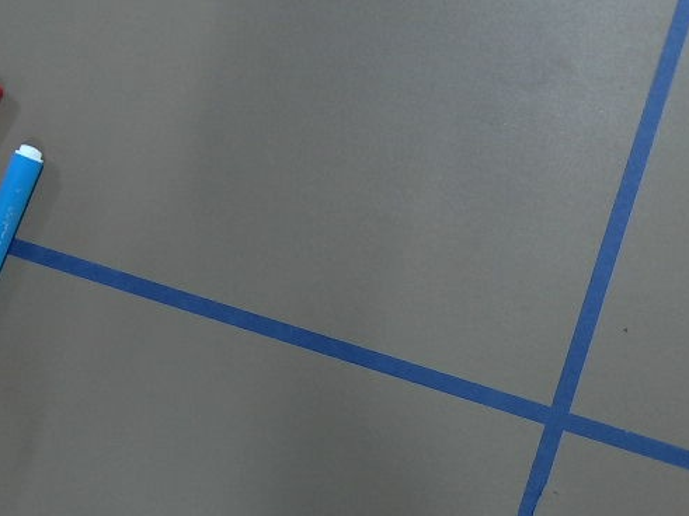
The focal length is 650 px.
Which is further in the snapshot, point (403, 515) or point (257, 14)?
point (257, 14)

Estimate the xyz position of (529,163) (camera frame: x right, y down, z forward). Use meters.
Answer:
(0.102, -0.052, 0.357)

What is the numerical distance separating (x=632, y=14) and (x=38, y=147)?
0.342 metres

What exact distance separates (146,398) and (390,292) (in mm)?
148

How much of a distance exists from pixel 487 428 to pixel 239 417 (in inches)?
5.37

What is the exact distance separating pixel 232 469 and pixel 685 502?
245 mm

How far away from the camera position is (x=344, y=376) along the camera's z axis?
355 millimetres

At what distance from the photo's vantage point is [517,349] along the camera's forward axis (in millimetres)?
350

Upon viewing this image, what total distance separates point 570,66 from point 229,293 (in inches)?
8.95

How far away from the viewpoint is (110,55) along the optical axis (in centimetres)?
37.6

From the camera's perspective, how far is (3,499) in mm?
362

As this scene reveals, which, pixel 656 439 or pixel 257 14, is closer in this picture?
pixel 656 439

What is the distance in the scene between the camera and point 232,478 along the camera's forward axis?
0.355 m

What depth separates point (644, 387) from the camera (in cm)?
34.3

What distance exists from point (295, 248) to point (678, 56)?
9.28 inches

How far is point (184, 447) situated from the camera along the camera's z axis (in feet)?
1.173

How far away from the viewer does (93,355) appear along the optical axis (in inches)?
14.35

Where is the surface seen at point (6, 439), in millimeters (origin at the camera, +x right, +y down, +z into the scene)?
(-190, 102, 364)

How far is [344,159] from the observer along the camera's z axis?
1.193 feet

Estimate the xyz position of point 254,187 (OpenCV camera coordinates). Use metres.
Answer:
(-0.050, -0.040, 0.366)
